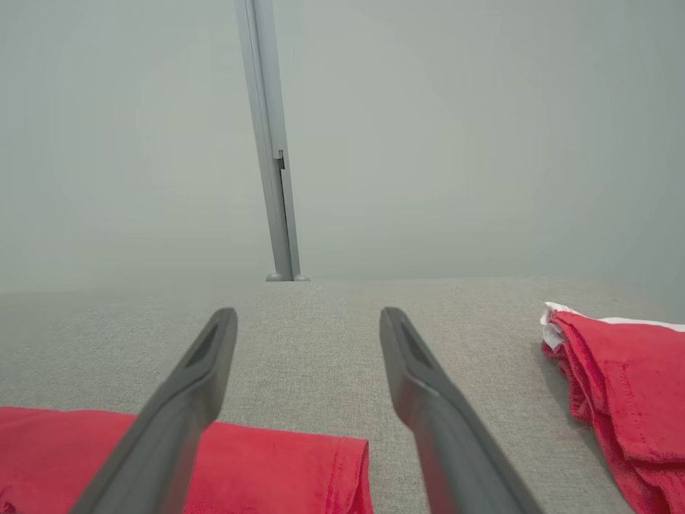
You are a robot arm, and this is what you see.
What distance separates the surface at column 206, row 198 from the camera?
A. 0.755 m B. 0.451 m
A. 0.755 m
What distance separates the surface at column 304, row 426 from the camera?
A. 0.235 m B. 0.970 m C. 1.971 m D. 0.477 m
A. 0.235 m
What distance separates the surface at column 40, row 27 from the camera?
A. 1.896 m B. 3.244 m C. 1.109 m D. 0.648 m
D. 0.648 m
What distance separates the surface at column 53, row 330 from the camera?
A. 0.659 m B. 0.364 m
B. 0.364 m
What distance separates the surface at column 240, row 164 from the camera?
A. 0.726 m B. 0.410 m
A. 0.726 m
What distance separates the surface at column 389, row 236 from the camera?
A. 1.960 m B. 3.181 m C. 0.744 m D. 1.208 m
C. 0.744 m
